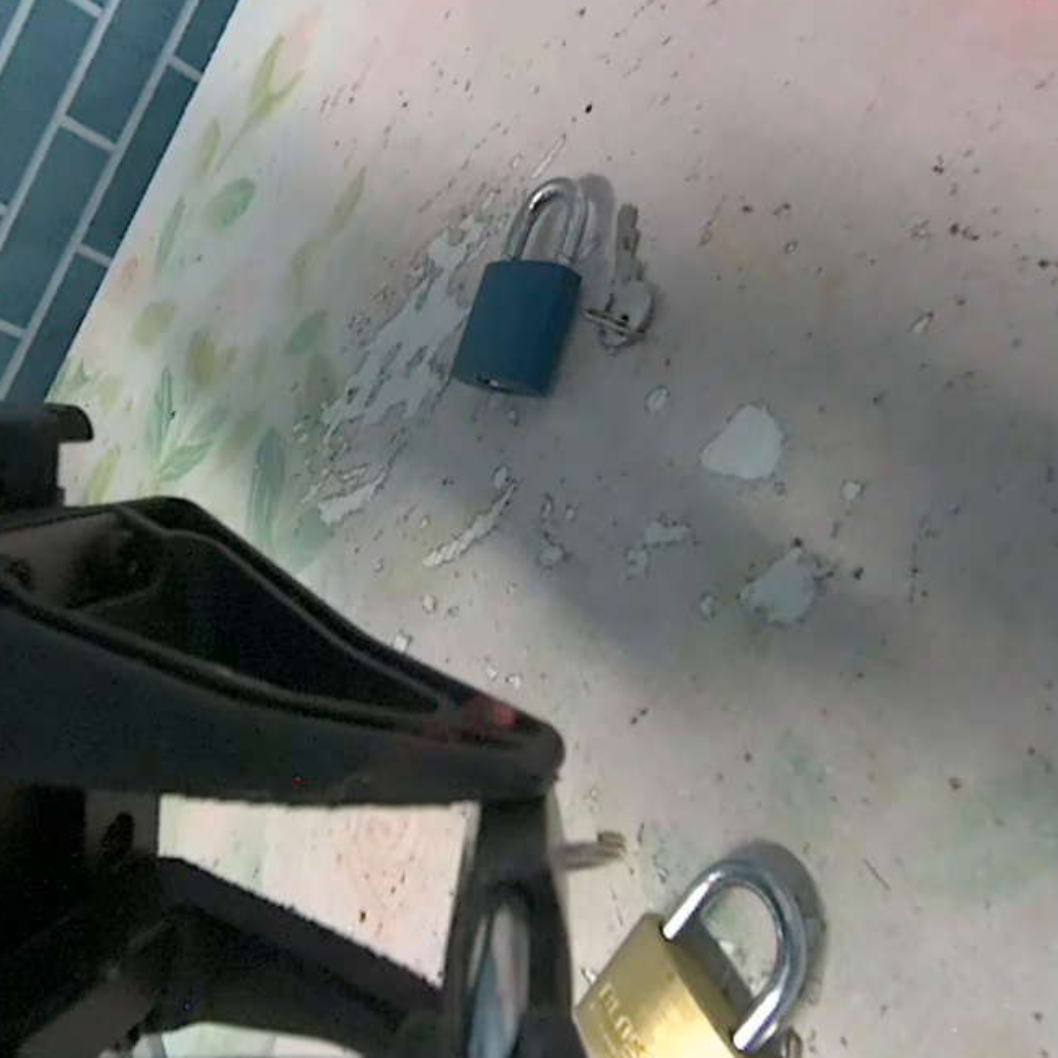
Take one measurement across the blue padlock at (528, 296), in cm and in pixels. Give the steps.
Actual span ≈ 6.6 cm
Edges: (496, 389), (570, 179)
Span in the image = √((570 − 496)² + (389 − 179)²) = 223 px
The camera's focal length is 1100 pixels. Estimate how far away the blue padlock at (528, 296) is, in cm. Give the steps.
Depth = focal length × actual span / span in the image = 1100 × 6.6 / 223 = 32.6 cm
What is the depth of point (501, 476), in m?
0.320
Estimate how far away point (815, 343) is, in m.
0.251
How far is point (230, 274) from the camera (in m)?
0.514
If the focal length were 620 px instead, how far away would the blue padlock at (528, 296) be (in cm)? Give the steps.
Depth = focal length × actual span / span in the image = 620 × 6.6 / 223 = 18.3 cm
